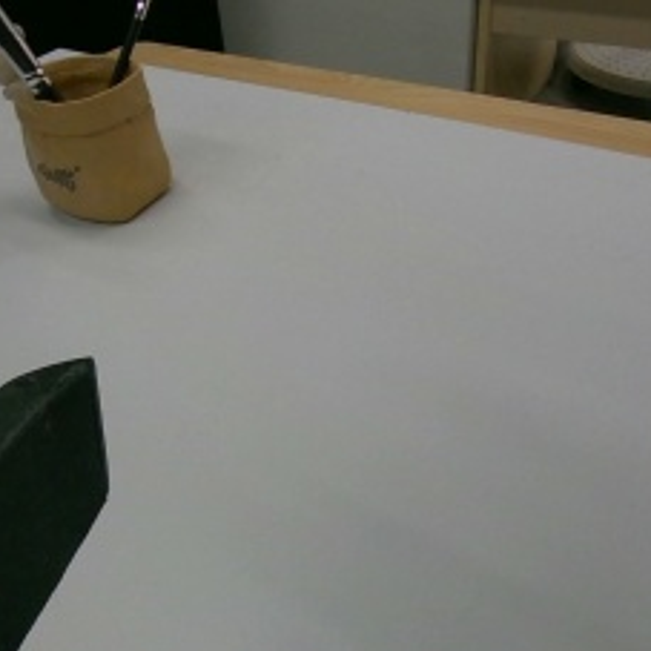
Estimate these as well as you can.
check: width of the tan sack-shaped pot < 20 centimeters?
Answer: Yes
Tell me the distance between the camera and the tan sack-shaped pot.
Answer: I'd estimate 34.8 centimeters.
